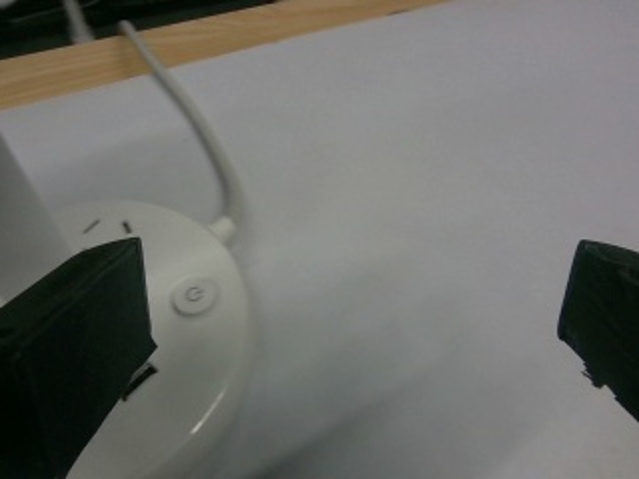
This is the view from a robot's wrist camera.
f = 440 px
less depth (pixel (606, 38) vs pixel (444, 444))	Pixel (444, 444)
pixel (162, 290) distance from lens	0.16 meters
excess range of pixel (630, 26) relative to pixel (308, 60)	0.07 meters
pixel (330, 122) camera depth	0.27 meters
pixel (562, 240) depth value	0.22 meters
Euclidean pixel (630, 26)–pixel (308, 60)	0.29 meters
